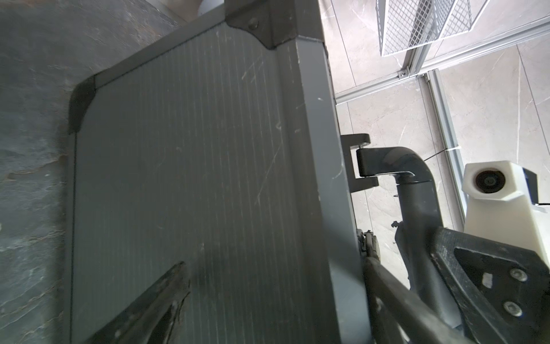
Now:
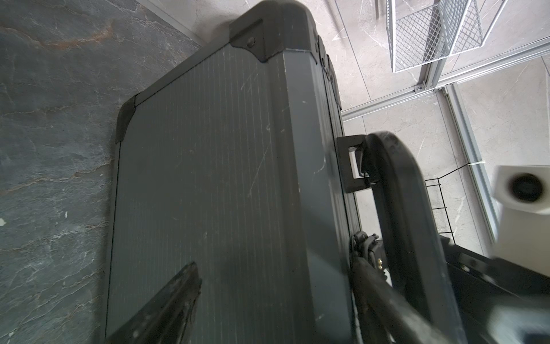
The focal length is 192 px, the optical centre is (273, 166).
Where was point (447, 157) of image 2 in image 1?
[426, 143]
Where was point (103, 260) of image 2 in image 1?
[57, 276]
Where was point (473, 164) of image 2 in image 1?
[450, 150]
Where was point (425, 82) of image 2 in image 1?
[409, 68]
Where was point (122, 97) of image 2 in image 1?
[70, 78]
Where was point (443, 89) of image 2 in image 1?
[425, 76]
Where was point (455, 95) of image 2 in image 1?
[436, 82]
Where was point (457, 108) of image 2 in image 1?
[438, 94]
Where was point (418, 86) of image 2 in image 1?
[401, 72]
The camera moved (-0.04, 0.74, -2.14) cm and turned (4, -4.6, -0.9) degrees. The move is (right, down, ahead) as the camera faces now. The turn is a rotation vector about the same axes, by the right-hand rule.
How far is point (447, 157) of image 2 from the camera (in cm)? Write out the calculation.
Same point in image 1: (426, 143)
Lens distortion: small
Corrected for the turn = (426, 143) rotated by (-4, 4.6, 0.9) degrees = (452, 158)
Parallax in x = 452 - 447 = 5 px, too small to triangulate
Depth ~ 64.6 cm
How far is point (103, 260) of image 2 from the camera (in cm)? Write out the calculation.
Same point in image 1: (57, 276)
Lens distortion: small, but non-square pixels can throw off triangulation
Depth ~ 18.4 cm
